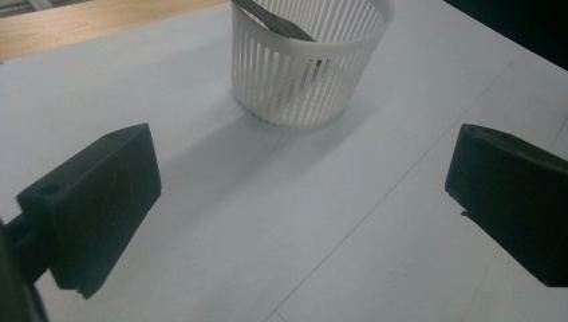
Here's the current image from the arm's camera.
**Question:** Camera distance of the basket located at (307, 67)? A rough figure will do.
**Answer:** 20 cm

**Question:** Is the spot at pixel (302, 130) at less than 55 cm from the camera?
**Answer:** yes

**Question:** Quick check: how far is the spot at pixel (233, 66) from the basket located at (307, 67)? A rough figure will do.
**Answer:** 8 cm

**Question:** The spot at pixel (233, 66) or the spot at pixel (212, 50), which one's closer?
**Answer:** the spot at pixel (233, 66)

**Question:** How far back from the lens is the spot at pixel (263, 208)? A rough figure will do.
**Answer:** 22 cm

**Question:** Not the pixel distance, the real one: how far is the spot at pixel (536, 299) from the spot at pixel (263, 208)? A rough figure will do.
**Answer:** 22 cm

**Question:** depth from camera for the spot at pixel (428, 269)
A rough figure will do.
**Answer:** 22 cm

